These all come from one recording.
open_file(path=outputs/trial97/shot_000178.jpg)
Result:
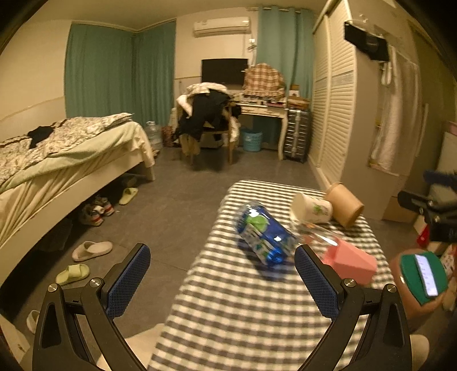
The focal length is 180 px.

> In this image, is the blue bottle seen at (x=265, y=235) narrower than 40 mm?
Nope.
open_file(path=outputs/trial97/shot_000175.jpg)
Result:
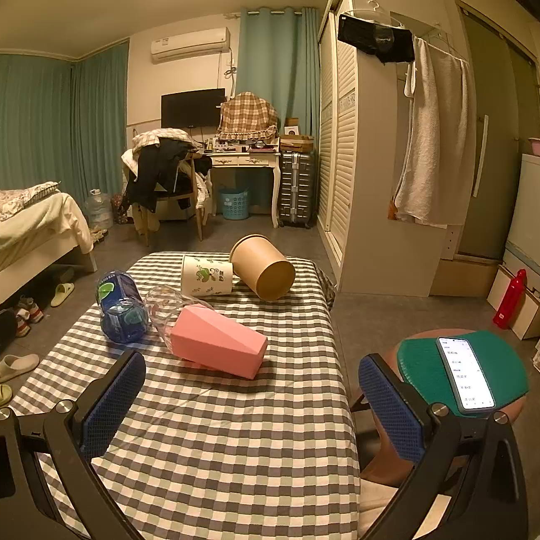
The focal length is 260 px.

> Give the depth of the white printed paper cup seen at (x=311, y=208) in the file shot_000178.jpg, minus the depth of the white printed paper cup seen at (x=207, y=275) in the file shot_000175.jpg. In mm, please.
-65
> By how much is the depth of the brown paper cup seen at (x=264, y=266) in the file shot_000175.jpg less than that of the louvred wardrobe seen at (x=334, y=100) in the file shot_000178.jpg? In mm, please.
929
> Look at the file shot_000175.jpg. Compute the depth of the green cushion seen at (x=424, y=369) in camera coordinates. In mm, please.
317
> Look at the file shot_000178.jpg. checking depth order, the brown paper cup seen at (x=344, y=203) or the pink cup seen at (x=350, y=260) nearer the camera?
pink cup
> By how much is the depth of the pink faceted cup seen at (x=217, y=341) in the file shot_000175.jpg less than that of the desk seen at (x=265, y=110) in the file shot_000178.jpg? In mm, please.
1781
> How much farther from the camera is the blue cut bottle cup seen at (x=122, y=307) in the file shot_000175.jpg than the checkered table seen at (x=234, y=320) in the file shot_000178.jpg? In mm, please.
101
